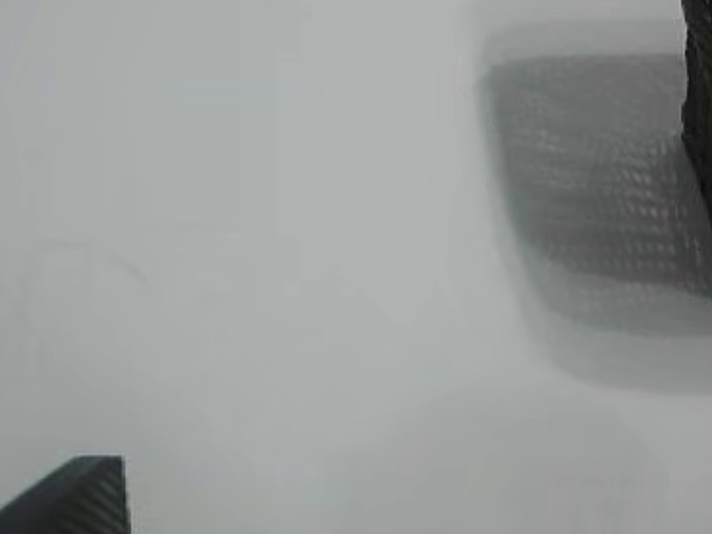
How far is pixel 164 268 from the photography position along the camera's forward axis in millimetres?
442

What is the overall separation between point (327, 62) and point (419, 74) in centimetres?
4.9

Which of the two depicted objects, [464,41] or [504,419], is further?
[464,41]

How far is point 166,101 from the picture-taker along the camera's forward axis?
20.04 inches

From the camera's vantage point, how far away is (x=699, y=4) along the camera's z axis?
0.415 meters

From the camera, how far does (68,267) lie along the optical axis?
0.443 metres

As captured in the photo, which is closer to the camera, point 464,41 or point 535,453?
point 535,453

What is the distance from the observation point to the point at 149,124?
49.9 centimetres

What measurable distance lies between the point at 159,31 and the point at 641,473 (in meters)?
0.338

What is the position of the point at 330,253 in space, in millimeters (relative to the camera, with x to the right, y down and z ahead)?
(-11, -6, 448)

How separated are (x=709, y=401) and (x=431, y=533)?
0.129m

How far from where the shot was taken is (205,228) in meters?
0.457

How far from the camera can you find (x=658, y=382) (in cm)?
40.4

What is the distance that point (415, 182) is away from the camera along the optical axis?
0.476 m

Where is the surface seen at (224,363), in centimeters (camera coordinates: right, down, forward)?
(-5.3, 3.9, 41.1)

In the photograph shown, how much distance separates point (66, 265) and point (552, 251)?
0.214m

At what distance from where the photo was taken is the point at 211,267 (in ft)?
1.453

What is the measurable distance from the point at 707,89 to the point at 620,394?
12.9cm

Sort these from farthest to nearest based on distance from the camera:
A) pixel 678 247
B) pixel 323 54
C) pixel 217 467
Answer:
pixel 323 54 > pixel 678 247 > pixel 217 467

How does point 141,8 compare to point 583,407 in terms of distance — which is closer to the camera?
point 583,407

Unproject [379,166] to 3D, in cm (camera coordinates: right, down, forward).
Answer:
(1.1, -4.8, 48.2)

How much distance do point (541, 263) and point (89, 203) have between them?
0.677ft

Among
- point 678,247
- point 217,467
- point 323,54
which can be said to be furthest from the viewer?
point 323,54
